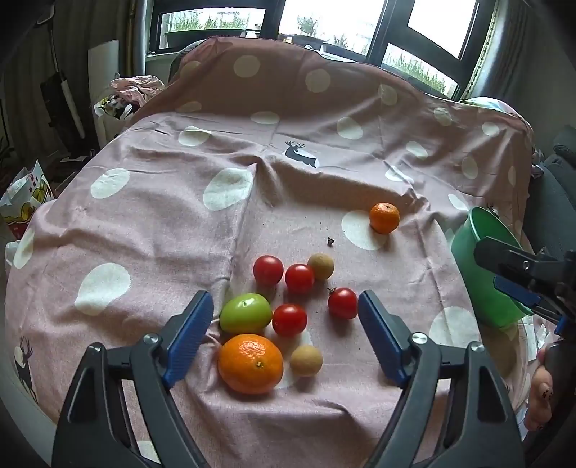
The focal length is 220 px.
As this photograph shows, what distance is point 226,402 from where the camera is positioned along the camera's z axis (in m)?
0.108

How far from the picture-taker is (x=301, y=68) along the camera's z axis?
44.2 cm

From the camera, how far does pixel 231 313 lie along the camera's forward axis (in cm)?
14.9

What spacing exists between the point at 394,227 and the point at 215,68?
0.560 m

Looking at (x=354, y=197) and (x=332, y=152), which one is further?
(x=332, y=152)

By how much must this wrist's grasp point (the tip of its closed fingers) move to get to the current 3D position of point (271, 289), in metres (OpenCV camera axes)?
(-0.016, 0.016, 0.073)

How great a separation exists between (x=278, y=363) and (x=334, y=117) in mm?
507

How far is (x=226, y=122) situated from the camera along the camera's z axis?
414 mm

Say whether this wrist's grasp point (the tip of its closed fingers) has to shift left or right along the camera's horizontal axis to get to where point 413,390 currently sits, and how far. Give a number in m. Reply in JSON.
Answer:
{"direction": "right", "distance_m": 0.037}

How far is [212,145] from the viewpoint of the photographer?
33.4cm

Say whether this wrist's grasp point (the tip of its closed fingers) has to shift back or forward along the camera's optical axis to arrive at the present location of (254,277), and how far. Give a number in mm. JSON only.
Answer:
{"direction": "forward", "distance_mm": 76}

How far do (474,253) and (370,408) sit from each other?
0.218 meters

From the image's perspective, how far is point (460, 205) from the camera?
1.333 feet

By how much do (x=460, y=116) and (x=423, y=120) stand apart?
0.170 meters

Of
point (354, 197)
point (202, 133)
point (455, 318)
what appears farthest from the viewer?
point (202, 133)

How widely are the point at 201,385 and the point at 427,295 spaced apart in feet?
0.830

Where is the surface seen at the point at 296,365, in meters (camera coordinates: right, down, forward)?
(0.006, 0.097, 0.145)

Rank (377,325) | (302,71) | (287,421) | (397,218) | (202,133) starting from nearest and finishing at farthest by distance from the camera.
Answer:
(377,325) → (287,421) → (397,218) → (202,133) → (302,71)

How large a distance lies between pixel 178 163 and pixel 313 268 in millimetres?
248

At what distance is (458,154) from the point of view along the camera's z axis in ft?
1.555

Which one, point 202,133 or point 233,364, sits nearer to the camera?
point 233,364

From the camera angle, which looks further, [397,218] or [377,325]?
[397,218]

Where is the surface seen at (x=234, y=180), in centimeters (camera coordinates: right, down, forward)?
(-6.6, -6.7, 25.6)

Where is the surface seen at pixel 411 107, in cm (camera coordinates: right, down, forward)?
(35.2, -36.8, 48.5)

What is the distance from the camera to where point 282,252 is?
0.770ft

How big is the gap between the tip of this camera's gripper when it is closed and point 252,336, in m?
0.044

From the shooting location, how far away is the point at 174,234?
21.3cm
